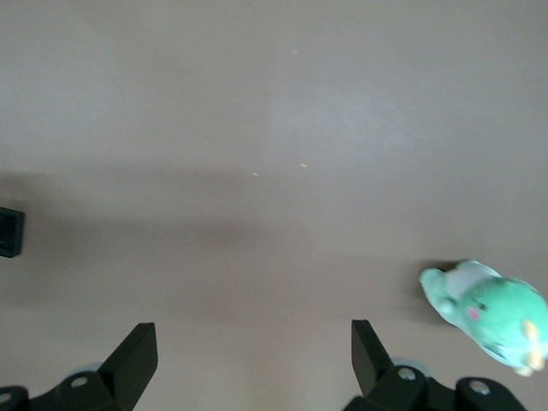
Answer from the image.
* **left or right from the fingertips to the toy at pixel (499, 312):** Right
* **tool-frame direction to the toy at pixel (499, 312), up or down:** Down
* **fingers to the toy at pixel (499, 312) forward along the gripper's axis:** 23 cm
